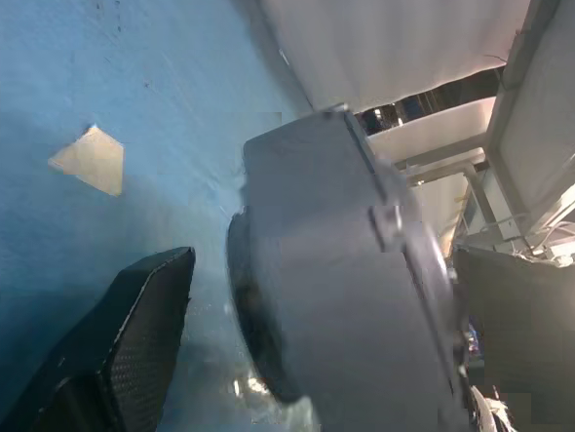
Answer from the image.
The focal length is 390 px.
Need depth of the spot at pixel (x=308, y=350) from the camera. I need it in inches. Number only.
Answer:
2.8
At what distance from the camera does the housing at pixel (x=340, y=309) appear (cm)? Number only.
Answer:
6.9
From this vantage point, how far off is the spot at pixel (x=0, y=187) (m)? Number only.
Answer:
0.095
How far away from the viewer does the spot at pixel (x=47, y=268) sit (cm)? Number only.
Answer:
10.1
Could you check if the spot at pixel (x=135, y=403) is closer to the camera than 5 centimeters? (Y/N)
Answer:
N
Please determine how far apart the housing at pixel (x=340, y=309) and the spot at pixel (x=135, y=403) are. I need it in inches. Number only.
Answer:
1.6
